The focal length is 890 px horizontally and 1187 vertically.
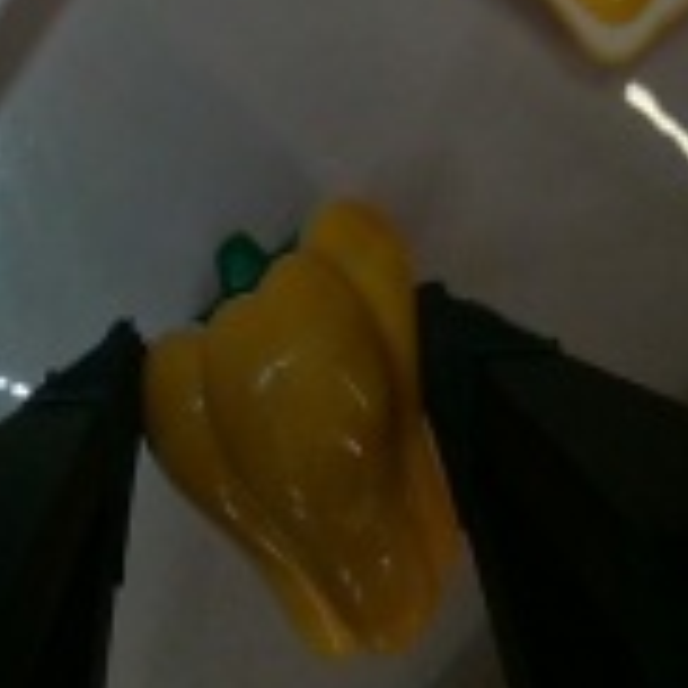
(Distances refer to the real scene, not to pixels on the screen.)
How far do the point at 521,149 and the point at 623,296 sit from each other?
0.104ft

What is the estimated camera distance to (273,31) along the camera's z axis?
174 millimetres

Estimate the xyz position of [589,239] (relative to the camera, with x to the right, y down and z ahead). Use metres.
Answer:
(0.050, -0.016, 0.185)

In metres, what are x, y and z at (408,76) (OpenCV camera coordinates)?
(0.013, -0.041, 0.177)

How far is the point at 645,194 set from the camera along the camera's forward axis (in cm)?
18.3

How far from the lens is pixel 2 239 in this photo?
0.180 m

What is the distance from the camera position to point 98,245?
18.2 cm

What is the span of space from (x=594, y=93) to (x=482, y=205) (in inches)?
1.09

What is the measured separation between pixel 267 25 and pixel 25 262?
63mm

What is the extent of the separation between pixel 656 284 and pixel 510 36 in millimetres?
49

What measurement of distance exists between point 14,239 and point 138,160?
0.030 meters

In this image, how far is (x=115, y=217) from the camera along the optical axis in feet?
0.593

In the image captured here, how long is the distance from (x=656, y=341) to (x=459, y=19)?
0.214 feet

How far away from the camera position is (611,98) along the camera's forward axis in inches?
7.05

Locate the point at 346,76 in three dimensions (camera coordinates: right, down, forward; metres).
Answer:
(0.000, -0.041, 0.177)

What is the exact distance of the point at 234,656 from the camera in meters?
0.205

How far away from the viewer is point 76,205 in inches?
7.07

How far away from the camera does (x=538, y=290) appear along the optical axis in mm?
187
